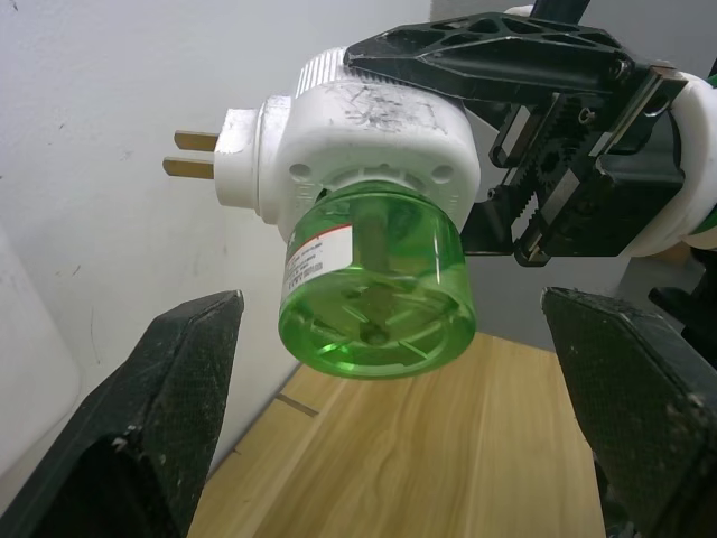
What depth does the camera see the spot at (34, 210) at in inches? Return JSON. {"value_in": 7.0}
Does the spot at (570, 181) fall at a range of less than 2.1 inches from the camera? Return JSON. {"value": false}
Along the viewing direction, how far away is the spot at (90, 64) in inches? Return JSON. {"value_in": 7.3}
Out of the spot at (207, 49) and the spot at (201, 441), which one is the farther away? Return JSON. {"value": "spot at (207, 49)"}
